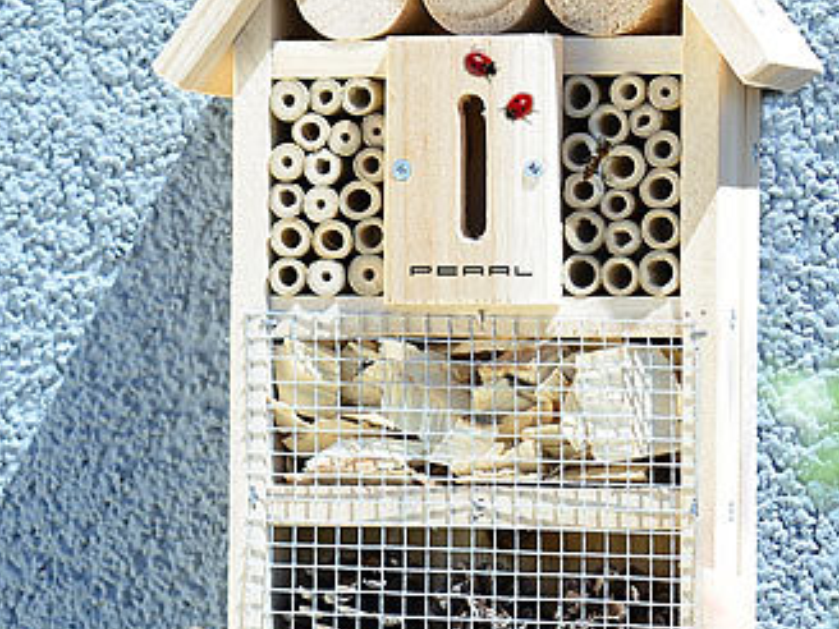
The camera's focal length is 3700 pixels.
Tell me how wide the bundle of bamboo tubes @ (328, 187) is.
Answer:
2.9 centimeters.
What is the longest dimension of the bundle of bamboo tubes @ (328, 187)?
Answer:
5.6 centimeters.
